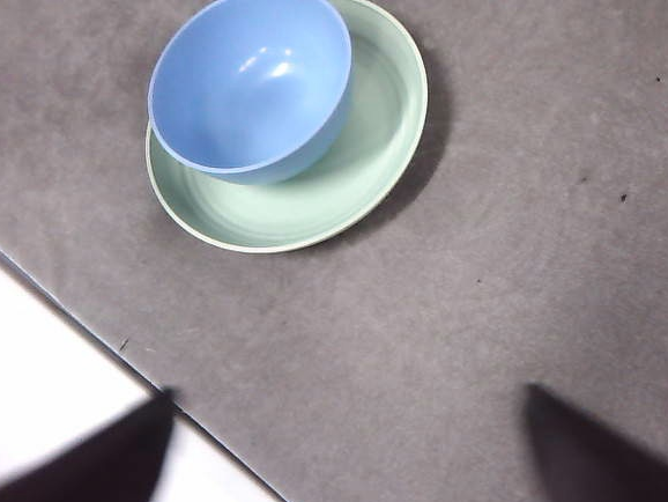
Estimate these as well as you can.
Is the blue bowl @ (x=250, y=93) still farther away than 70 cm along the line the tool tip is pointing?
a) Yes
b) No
b)

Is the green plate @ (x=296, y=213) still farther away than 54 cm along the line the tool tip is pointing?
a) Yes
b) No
b)

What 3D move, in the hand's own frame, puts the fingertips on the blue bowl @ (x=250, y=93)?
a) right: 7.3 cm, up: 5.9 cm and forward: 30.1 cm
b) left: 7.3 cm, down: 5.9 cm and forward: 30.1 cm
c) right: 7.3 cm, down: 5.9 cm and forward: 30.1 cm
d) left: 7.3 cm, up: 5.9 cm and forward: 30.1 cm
d)

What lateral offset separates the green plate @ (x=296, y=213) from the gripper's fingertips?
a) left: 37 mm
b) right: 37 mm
a)

